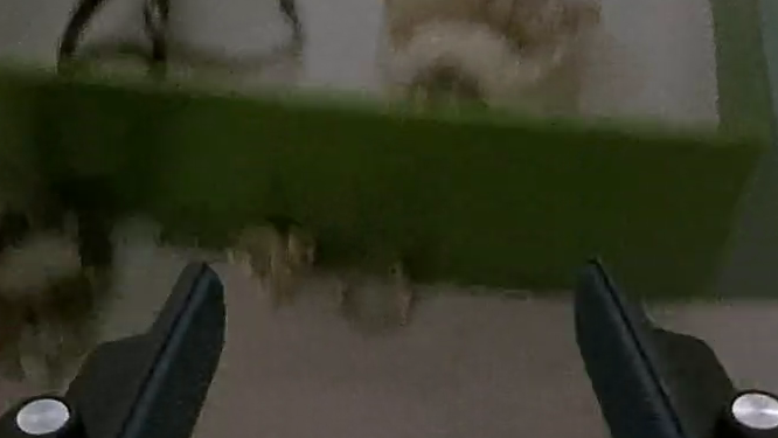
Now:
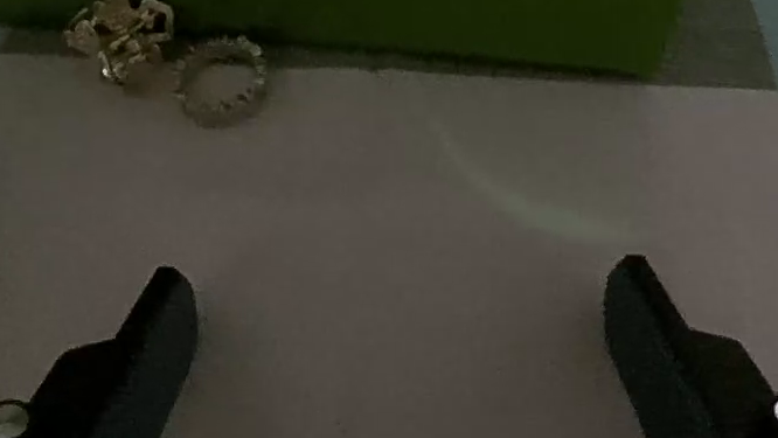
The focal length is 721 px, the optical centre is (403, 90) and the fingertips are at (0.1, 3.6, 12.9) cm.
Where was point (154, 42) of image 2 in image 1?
[301, 264]
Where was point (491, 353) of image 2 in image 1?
out of view
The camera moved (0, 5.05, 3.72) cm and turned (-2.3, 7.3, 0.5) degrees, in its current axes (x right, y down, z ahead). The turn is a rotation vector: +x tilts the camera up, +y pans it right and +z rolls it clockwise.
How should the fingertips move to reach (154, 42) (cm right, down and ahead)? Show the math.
Same point in image 1: (301, 264)
Lens distortion: small
Without the rotation = (301, 264) rotated by (2.3, -7.3, -0.5) degrees = (208, 239)
Parallax in y = 239 - 42 = 197 px
Pixels from centre = 239 - 90 = 149 px
Depth = (focal length * move down - pixels from centre * move ahead) / parallax = (721 * 5.05 - 149 * 3.72) / 197 = (3641.05 - 554.28) / 197 = 3086.77 / 197 = 15.7 cm
Right of the camera ~ -5.7 cm
Down from the camera ~ -1.1 cm
From the fingertips = (right, down, depth) - fingertips = (-5.7, -1.1, 15.7) - (0.1, 3.6, 12.9) = (-5.8, -4.7, 2.8) cm
Would the fingertips close on that exact spot? no
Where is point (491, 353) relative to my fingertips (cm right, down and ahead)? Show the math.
Same point in image 1: out of view, so can't triangulate
Depth by eye ~ 11.5 cm
Right of the camera ~ 1.5 cm
Down from the camera ~ 4.4 cm
From the fingertips = (right, down, depth) - fingertips = (1.5, 4.4, 11.5) - (0.1, 3.6, 12.9) = (1.4, 0.8, -1.4) cm
Would the fingertips close on that exact spot? yes
